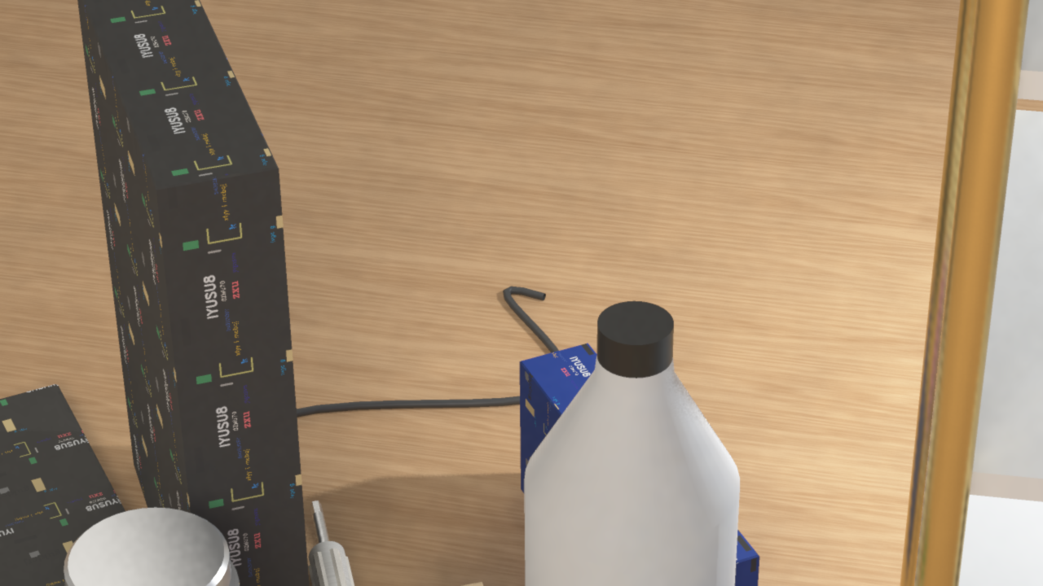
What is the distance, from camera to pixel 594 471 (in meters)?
0.99

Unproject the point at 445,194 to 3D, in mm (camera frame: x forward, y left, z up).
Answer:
(1642, 50, 64)

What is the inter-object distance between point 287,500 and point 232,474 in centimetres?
3.3

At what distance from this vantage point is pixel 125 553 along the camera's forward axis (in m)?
1.13

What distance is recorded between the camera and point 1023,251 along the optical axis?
0.99 metres

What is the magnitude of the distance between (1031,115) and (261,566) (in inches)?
16.69

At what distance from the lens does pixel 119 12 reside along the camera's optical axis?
3.973ft

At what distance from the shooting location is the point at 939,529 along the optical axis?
88.3cm

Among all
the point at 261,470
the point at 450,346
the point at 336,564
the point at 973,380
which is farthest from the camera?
the point at 450,346

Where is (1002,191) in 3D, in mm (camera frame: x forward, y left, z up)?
(805, -154, 32)

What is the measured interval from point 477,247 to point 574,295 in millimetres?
81

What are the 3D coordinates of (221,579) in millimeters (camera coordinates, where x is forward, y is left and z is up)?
(1116, 133, -127)

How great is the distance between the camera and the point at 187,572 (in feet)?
3.66

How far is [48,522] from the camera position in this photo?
1.36 meters

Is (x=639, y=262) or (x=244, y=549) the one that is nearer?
(x=244, y=549)

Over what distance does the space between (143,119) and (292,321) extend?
1.347 feet

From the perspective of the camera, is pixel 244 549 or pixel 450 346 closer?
pixel 244 549

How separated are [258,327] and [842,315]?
50.0cm

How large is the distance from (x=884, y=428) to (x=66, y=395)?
47.3cm

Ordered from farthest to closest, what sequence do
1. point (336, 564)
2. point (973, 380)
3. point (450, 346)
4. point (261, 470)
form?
1. point (450, 346)
2. point (336, 564)
3. point (261, 470)
4. point (973, 380)

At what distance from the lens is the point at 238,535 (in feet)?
3.93

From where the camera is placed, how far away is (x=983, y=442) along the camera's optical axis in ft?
2.92
